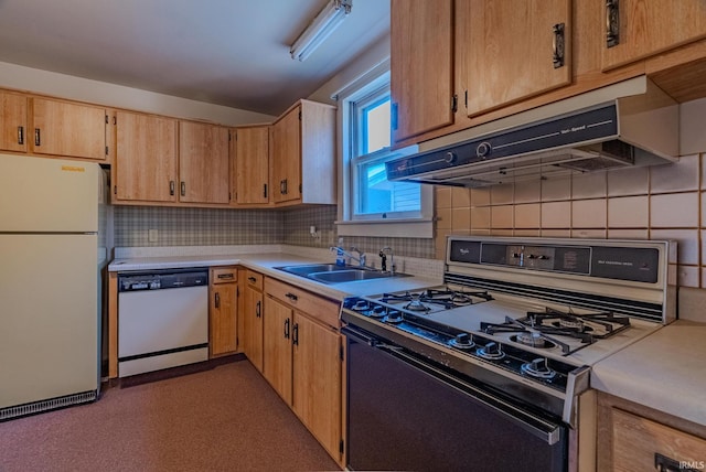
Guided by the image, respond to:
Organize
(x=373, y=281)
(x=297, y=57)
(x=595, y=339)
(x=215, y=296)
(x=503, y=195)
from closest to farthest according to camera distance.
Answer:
(x=595, y=339) < (x=503, y=195) < (x=373, y=281) < (x=297, y=57) < (x=215, y=296)

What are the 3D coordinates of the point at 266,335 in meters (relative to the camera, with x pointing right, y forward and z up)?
(-0.60, 2.35, -0.69)

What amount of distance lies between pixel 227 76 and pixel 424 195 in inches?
80.5

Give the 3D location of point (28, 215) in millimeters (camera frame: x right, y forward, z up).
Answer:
(-1983, 2084, 125)

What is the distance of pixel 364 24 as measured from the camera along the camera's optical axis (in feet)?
6.94

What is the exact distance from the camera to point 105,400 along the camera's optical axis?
230 cm

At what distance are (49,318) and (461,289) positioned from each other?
2.51 metres

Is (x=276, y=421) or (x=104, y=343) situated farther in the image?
(x=104, y=343)

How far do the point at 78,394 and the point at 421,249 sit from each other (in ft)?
7.90

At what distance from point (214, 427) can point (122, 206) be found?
212cm

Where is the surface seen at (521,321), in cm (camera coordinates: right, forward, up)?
(52, 106, -26)

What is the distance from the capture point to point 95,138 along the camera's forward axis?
2.63 m

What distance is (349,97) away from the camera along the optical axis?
2.60 m

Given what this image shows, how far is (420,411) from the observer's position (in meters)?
1.02

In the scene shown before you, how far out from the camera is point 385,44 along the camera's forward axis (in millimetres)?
2209

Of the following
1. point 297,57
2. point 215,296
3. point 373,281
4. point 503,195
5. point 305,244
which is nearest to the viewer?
point 503,195

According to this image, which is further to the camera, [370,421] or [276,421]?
[276,421]

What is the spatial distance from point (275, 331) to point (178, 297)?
3.23ft

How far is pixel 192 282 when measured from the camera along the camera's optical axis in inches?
106

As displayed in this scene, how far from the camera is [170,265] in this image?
8.63 feet

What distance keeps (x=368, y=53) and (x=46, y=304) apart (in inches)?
105

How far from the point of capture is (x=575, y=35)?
0.96 metres
